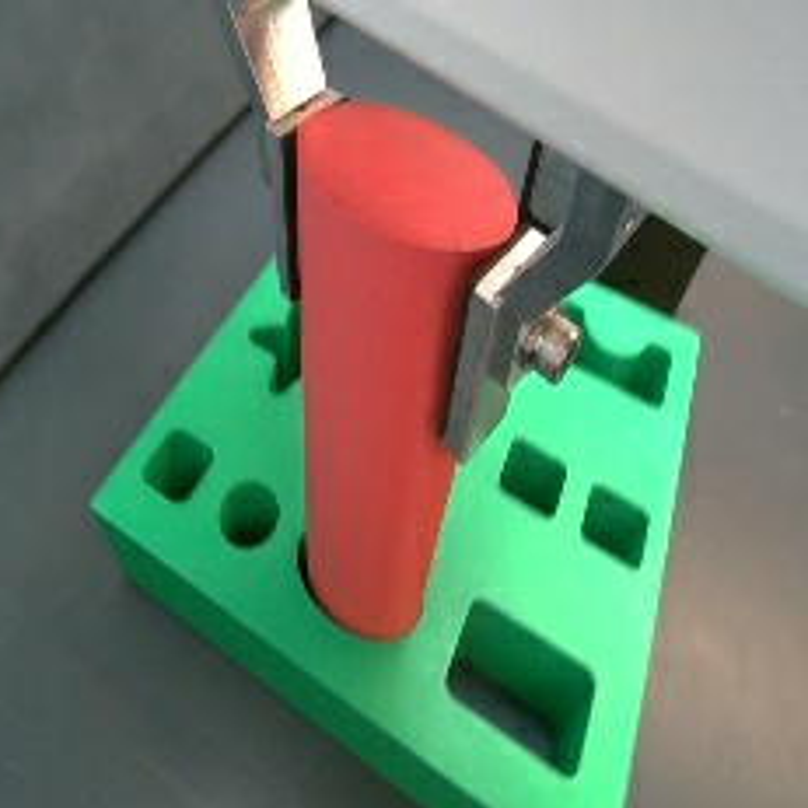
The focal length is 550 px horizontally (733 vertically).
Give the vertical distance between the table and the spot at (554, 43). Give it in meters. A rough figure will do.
roughly 0.22 m
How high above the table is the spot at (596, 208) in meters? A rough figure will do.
roughly 0.20 m
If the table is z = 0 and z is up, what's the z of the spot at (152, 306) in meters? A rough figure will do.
roughly 0.00 m
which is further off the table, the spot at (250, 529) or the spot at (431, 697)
the spot at (431, 697)
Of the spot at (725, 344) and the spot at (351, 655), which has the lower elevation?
the spot at (725, 344)
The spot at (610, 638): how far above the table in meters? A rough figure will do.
roughly 0.05 m
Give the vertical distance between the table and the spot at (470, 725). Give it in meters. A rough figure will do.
roughly 0.05 m
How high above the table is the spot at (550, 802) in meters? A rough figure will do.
roughly 0.05 m
